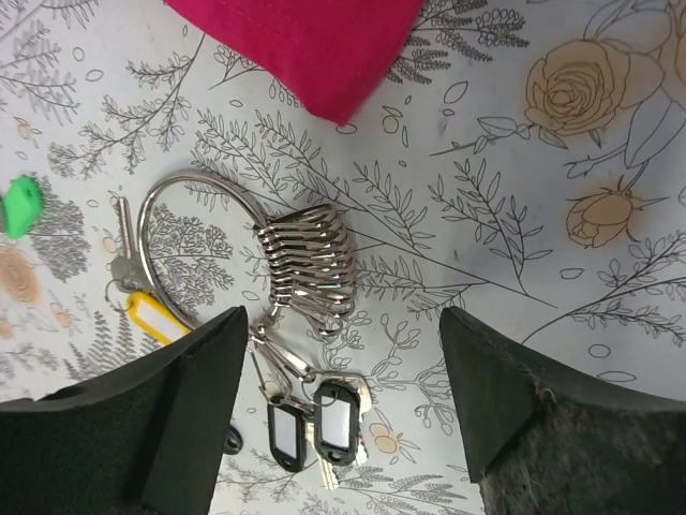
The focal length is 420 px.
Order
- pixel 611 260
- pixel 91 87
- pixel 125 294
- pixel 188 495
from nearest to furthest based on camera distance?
pixel 188 495
pixel 611 260
pixel 91 87
pixel 125 294

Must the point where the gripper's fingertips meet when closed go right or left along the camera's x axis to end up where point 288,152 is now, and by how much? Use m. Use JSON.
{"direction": "left", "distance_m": 0.022}

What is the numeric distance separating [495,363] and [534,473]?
0.082ft

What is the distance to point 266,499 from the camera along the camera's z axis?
24.6cm

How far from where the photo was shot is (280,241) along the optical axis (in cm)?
16.9

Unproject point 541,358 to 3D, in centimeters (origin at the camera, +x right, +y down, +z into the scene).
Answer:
(4.5, 2.2, 9.6)

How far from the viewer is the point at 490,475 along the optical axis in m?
0.10

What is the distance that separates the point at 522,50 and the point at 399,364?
4.81 inches

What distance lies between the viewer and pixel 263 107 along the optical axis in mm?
160

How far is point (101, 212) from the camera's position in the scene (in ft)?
0.70

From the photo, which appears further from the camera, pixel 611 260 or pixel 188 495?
pixel 611 260

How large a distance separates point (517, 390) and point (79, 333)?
0.27 m

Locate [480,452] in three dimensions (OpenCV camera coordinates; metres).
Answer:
(0.035, 0.049, 0.108)

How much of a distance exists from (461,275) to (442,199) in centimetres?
2.9

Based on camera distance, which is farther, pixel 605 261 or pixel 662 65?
pixel 605 261

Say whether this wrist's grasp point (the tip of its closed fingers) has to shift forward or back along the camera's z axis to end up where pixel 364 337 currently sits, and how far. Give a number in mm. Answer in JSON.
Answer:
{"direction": "forward", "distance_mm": 29}

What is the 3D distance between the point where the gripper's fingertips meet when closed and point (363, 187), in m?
0.05

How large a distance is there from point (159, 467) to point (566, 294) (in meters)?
0.13

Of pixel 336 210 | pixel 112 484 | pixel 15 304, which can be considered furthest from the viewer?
pixel 15 304

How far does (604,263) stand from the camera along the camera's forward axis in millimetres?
134

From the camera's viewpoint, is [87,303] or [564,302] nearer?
[564,302]

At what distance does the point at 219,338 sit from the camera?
0.12 m

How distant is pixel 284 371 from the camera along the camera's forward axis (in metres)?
0.20

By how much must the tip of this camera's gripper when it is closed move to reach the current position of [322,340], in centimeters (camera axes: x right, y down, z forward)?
(-1.0, 1.6, 3.9)

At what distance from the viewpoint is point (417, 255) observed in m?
0.16

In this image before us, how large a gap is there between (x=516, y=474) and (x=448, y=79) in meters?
0.11

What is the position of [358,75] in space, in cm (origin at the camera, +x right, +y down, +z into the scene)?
(0.4, -5.8, 13.0)
